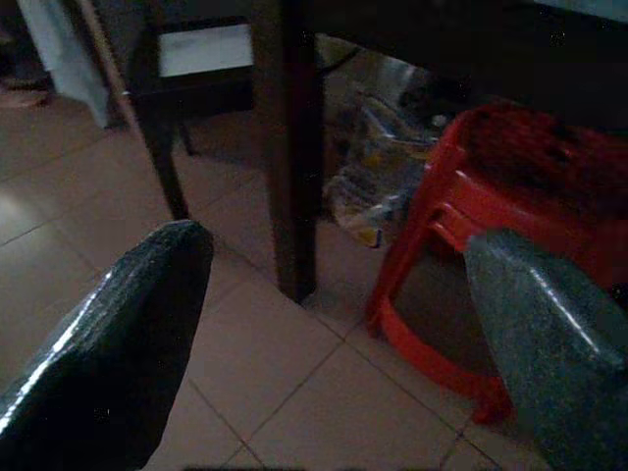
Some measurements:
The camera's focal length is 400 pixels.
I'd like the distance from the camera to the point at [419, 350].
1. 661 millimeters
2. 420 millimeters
1

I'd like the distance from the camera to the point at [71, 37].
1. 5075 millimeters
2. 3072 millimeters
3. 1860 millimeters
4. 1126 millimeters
4

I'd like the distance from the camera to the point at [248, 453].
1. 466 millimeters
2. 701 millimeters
2

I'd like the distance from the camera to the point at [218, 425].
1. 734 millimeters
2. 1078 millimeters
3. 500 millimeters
1

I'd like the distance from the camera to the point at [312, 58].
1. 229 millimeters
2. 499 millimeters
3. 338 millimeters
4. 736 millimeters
2

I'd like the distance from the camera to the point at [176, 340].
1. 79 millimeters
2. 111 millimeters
1

